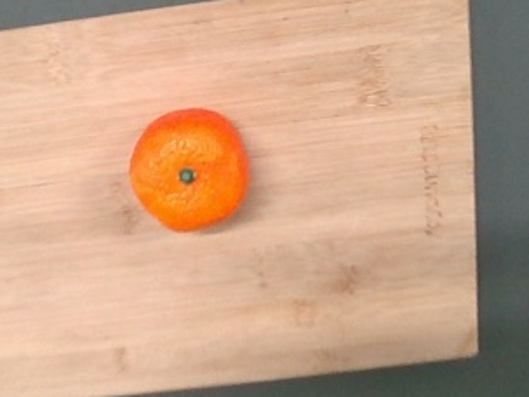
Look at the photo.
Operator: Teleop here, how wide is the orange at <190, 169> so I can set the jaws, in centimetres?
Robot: Roughly 6.4cm.
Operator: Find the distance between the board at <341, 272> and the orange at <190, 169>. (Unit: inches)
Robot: My estimate is 5.2in.
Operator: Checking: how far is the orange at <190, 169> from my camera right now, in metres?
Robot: I'd say 0.355m.
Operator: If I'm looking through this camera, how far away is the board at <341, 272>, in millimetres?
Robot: It's about 427mm away.
